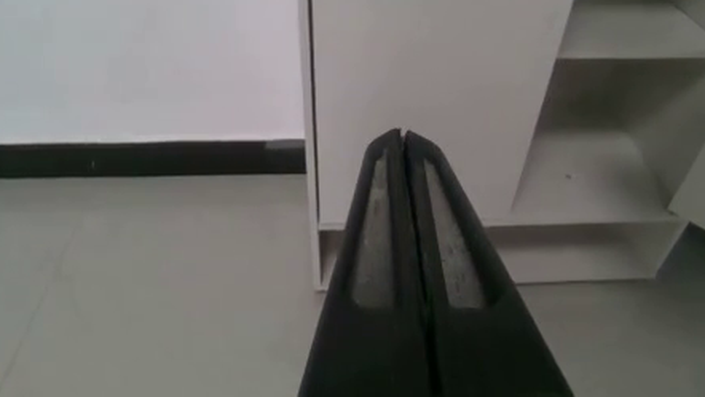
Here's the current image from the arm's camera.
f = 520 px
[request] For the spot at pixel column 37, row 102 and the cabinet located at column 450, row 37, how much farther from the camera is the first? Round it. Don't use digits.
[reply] Thirty-four centimetres
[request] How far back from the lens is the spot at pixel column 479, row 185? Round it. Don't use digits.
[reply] Sixty-nine centimetres
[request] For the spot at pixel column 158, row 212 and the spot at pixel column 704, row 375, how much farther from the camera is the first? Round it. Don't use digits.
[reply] Fifteen centimetres
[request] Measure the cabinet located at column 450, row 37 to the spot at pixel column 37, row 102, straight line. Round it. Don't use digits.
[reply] Seventy-three centimetres
